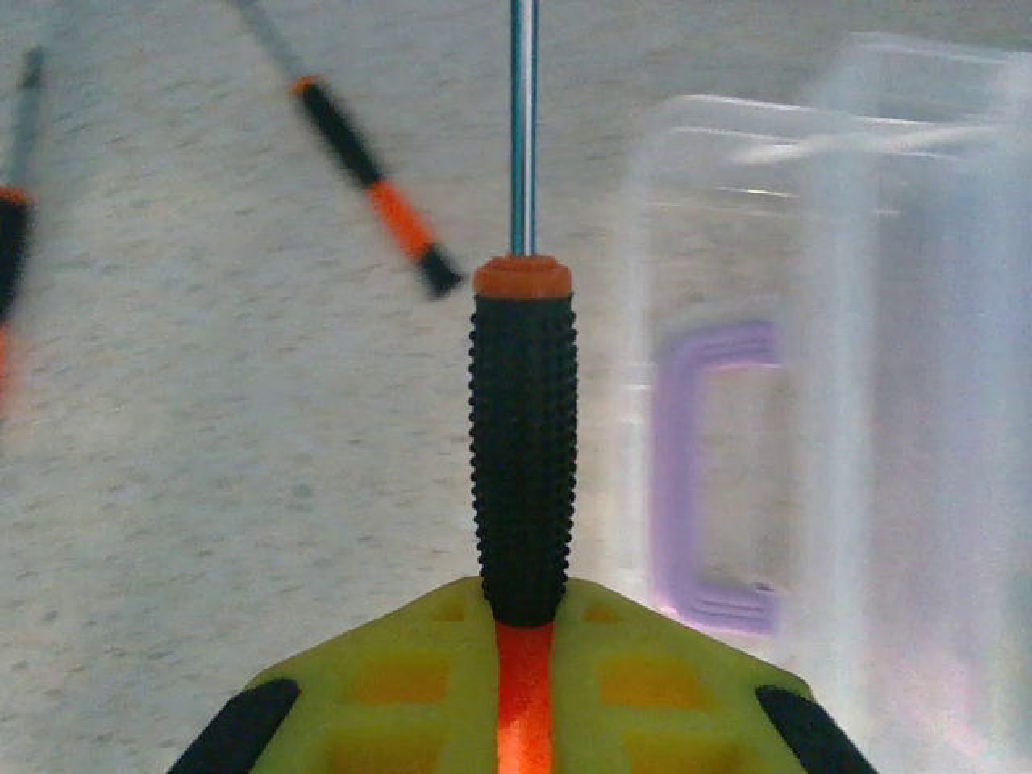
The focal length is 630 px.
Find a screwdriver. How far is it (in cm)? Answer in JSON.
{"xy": [16, 200], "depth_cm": 21.1}
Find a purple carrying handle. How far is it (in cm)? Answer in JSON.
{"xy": [707, 605], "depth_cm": 26.7}
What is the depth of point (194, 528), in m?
0.227
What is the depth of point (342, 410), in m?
0.239
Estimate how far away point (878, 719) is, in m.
0.286
